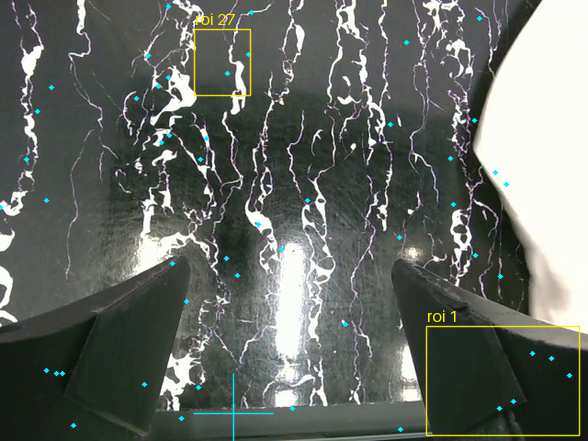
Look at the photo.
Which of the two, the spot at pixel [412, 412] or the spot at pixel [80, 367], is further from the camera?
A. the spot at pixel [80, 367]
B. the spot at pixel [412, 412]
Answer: B
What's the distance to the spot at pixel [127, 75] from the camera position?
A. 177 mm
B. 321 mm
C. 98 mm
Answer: B
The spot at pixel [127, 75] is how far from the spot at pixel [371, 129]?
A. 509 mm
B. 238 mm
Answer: B
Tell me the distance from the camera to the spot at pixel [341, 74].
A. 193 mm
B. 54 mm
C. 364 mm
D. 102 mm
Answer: C
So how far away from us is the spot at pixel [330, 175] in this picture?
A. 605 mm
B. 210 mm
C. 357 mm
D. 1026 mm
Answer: C
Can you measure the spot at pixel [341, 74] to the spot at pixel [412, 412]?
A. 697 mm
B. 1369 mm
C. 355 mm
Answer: C
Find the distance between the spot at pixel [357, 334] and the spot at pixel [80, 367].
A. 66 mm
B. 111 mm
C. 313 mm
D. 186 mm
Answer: C
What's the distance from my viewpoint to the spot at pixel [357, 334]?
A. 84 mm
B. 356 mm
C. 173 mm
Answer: B
